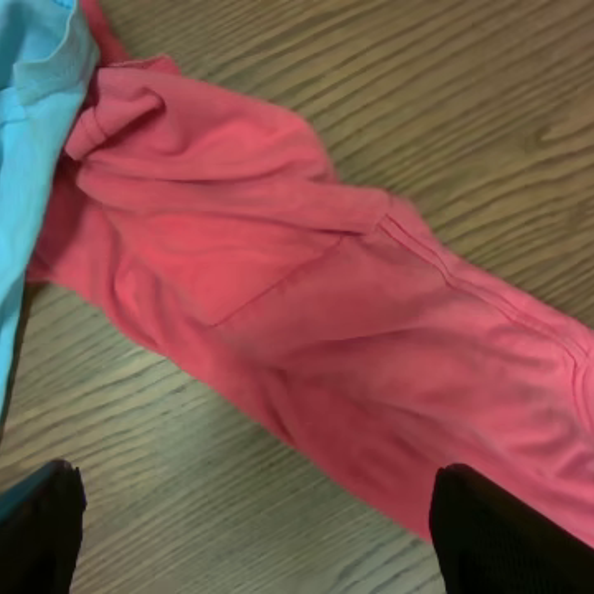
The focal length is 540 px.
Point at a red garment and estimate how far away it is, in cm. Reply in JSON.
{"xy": [273, 273], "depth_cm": 29.9}
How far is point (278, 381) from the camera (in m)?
0.30
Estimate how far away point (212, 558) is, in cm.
30.0
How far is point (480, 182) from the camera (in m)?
0.31
